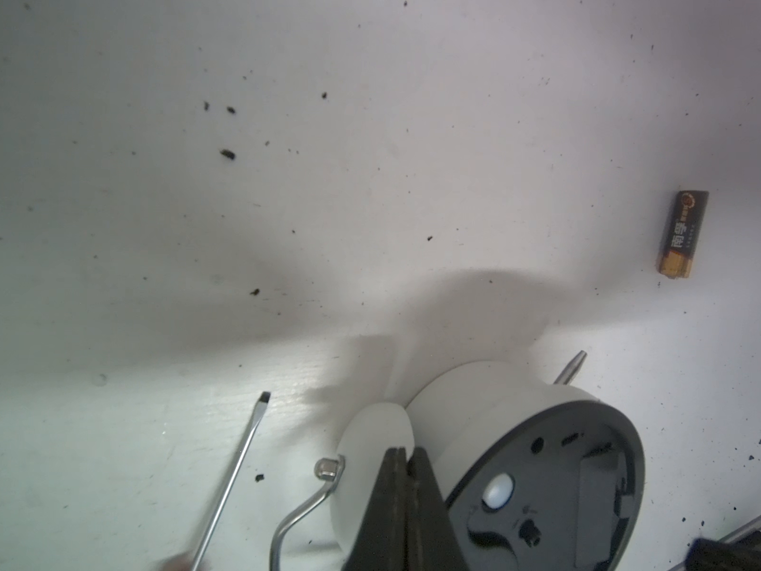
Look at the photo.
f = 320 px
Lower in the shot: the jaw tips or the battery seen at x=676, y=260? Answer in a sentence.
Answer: In the shot, the jaw tips appear lower than the battery seen at x=676, y=260.
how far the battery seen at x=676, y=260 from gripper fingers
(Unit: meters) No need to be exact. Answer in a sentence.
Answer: Measured from the fingertips, the battery seen at x=676, y=260 is 0.20 m away.
